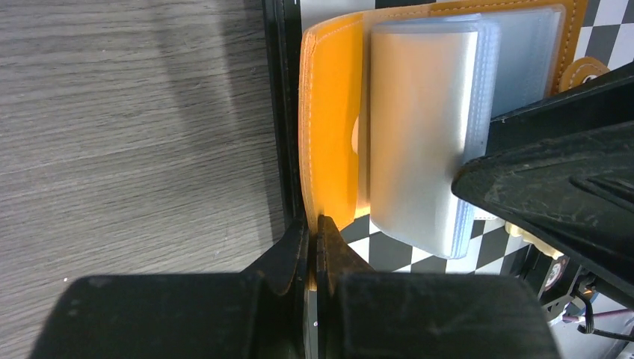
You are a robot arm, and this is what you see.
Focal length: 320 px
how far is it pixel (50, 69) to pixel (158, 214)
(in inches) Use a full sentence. Pixel (50, 69) and pixel (158, 214) sit about 2.8 in from each other.
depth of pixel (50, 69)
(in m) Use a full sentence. Pixel (50, 69) appears at a camera distance of 0.117 m.
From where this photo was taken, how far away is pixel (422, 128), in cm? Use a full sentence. The depth of pixel (422, 128) is 12.3 cm.
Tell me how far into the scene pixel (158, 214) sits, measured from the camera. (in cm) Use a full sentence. From the lens, pixel (158, 214) is about 15.4 cm away.
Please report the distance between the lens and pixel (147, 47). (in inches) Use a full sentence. The distance between the lens and pixel (147, 47) is 5.0 in.
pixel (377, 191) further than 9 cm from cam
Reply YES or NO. YES.
